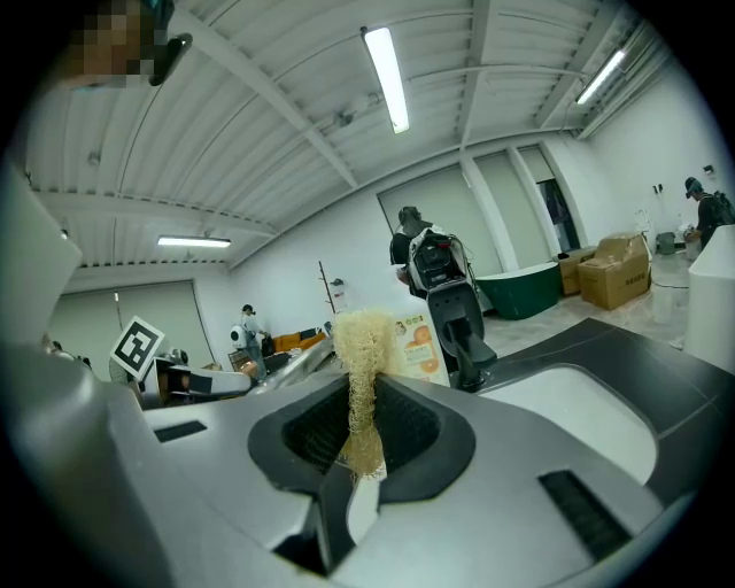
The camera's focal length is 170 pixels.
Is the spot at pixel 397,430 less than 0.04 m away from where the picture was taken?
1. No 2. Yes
1. No
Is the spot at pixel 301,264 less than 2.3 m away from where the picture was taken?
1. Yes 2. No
2. No
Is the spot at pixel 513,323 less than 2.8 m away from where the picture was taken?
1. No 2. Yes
2. Yes
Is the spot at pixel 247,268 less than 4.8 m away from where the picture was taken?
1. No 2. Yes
2. Yes
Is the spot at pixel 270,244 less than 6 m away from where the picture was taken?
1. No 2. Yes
2. Yes
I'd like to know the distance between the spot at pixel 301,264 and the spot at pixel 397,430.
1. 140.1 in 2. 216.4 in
1. 140.1 in
